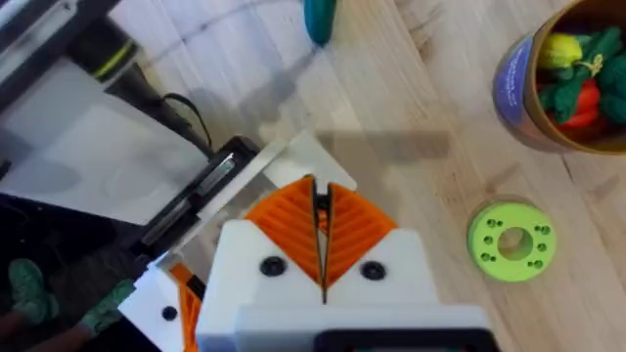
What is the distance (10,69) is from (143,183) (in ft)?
0.293

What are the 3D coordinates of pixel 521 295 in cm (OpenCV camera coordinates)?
(23.5, 14.4, 41.1)

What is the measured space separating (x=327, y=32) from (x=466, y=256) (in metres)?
0.295

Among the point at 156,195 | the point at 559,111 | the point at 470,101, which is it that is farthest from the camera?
the point at 470,101

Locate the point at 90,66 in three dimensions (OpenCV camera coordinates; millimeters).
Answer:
(-78, -36, 122)

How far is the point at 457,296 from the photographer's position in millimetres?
414

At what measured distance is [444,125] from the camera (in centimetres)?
39.9

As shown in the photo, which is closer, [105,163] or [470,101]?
[105,163]

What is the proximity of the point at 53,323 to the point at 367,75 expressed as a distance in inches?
75.49

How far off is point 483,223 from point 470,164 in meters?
0.066

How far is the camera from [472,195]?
404 millimetres

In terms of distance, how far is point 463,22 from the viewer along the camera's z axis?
389mm

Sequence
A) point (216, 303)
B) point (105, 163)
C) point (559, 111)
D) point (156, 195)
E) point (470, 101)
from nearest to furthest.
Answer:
1. point (216, 303)
2. point (105, 163)
3. point (156, 195)
4. point (559, 111)
5. point (470, 101)

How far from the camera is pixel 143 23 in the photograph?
408 millimetres

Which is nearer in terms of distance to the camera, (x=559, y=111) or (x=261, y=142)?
(x=559, y=111)

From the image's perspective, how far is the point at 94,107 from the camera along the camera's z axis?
0.145 metres

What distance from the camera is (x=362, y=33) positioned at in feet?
1.297

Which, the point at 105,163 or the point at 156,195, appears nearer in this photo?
the point at 105,163

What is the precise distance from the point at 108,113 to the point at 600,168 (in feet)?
1.538

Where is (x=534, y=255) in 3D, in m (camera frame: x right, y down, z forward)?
(0.235, 0.092, 0.386)

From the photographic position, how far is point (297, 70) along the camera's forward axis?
0.402 meters

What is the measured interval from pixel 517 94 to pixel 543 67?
0.029 metres

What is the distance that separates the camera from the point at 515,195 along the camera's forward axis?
0.401 m
